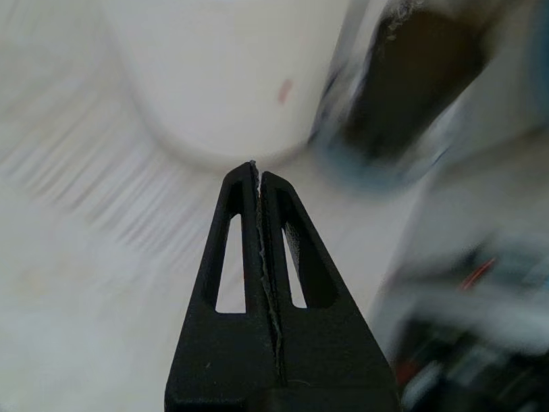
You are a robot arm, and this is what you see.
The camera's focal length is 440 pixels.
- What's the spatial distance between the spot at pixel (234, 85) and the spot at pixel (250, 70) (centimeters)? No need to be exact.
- 2 cm
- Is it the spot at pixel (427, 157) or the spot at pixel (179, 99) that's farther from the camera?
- The spot at pixel (427, 157)
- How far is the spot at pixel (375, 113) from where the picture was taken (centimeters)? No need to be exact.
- 35 cm
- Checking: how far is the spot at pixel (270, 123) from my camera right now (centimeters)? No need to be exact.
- 35 cm
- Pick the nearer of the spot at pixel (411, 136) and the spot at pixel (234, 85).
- The spot at pixel (234, 85)
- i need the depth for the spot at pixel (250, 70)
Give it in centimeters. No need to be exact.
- 28 cm
